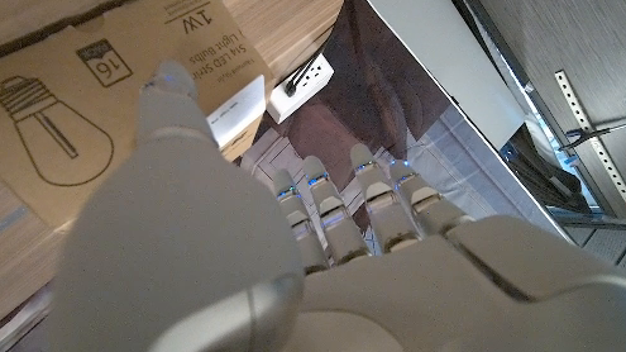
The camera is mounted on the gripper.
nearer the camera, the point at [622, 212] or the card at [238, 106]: card at [238, 106]
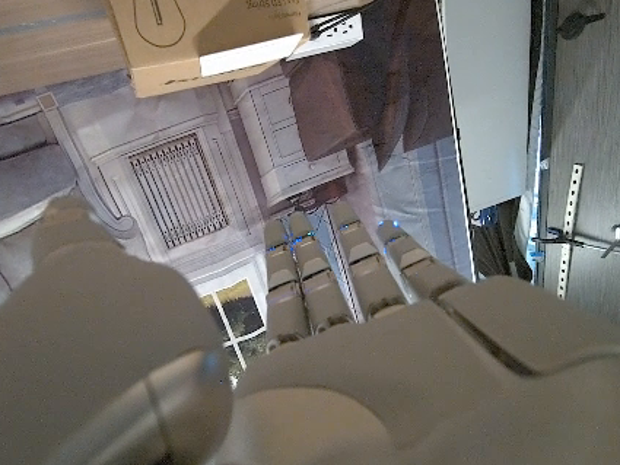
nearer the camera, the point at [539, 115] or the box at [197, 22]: box at [197, 22]
